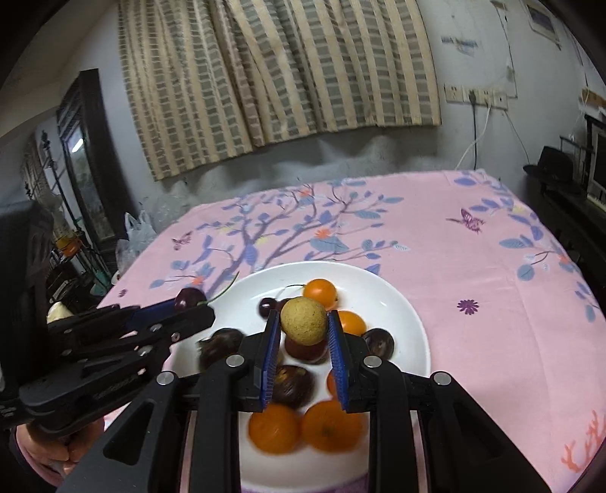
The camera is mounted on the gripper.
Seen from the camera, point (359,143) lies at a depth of 89.3 cm.
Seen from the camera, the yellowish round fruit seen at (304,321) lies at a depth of 10.8 cm.
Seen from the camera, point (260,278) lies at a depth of 29.9 cm.
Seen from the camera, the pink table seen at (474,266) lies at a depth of 25.2 cm.
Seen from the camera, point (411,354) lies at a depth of 17.7 cm.
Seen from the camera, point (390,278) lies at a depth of 28.2 cm.
